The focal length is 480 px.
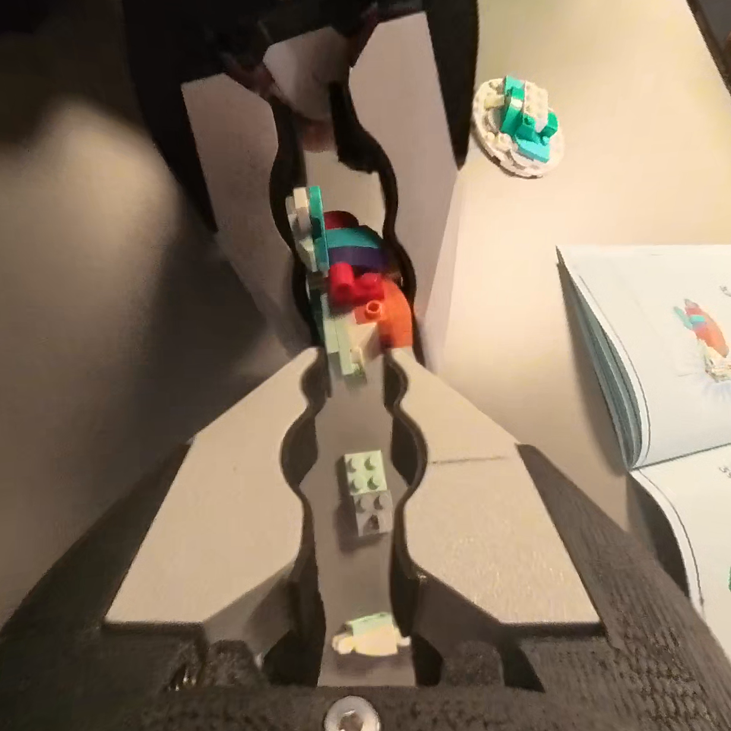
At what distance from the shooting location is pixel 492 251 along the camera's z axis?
258 millimetres

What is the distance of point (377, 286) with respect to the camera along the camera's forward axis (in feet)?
0.471

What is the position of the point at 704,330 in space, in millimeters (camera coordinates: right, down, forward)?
(195, -18, 282)

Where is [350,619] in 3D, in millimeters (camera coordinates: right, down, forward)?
(-6, 96, 174)

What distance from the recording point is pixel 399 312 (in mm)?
142

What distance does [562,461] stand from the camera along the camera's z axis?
9.17 inches

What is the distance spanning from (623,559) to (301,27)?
15.7 centimetres

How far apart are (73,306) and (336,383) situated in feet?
0.336

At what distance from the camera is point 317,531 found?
0.590 feet

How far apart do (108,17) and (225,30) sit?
129 millimetres

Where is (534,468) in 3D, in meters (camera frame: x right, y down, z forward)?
(0.032, 0.020, 0.089)

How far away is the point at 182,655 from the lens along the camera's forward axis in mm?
58

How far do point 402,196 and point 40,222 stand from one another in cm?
13.6

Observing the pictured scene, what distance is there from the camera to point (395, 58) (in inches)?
5.32

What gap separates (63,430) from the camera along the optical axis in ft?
0.524

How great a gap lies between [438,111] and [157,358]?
4.98 inches

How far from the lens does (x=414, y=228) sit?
0.143 metres
